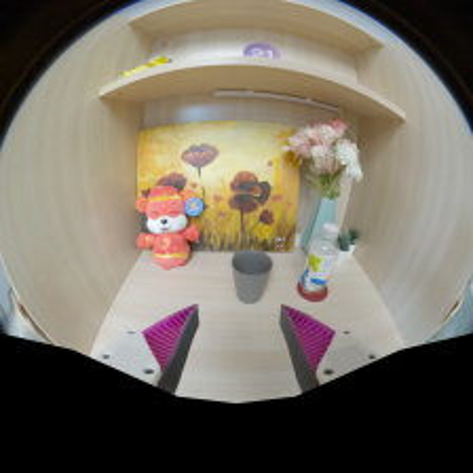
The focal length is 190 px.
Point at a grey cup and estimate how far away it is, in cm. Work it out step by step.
Location: (252, 269)
Edge pixels: (252, 252), (252, 303)
Size in pixels = 303 - 252 = 51 px
True size: about 11.7 cm
Depth = focal length * true size / size in pixels = 190 * 11.7 / 51 = 43.6 cm
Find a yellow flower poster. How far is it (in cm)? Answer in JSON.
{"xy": [246, 180], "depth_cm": 51.2}
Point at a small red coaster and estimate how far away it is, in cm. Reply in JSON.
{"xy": [309, 296], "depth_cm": 42.2}
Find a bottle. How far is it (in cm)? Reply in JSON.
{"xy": [322, 250], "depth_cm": 36.3}
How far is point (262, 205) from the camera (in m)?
0.534
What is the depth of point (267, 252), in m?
0.584
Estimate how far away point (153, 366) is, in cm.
6.5
